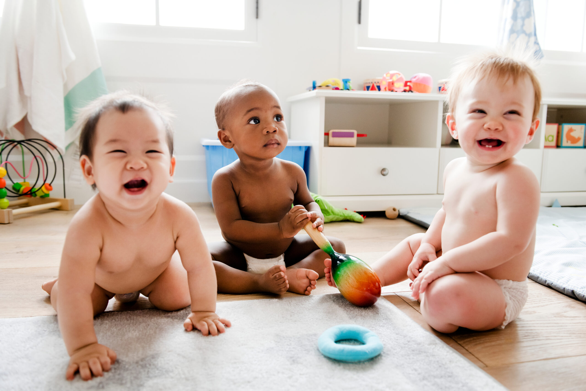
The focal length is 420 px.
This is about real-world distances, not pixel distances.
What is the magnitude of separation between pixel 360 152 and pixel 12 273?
1.21 m

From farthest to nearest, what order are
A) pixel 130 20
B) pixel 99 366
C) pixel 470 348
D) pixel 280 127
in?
pixel 130 20 > pixel 280 127 > pixel 470 348 > pixel 99 366

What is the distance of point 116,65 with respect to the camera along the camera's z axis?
6.19ft

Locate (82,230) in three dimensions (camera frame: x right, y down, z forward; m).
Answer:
(-0.31, 0.05, 0.62)

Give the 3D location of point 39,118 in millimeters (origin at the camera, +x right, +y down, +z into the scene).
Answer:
(-1000, -302, 1677)

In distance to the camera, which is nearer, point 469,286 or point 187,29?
point 469,286

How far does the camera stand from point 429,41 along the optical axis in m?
2.21

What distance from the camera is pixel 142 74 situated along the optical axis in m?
1.91

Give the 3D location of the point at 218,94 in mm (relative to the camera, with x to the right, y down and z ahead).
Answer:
(-354, -477, 2010)

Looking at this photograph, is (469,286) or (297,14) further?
(297,14)

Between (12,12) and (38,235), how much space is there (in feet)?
3.20

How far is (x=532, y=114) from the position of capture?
0.73 meters

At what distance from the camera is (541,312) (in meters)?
0.80

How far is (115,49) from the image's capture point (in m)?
1.88

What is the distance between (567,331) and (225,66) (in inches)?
67.1

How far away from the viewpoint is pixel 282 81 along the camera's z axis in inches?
81.1

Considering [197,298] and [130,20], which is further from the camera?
[130,20]

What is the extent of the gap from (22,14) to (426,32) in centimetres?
185

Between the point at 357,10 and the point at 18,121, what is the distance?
1595 mm

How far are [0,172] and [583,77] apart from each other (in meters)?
2.89

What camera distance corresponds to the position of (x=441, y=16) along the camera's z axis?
221 centimetres

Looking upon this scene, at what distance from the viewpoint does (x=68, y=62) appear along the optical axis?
1.70 m

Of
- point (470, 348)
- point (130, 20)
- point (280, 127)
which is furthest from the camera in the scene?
point (130, 20)
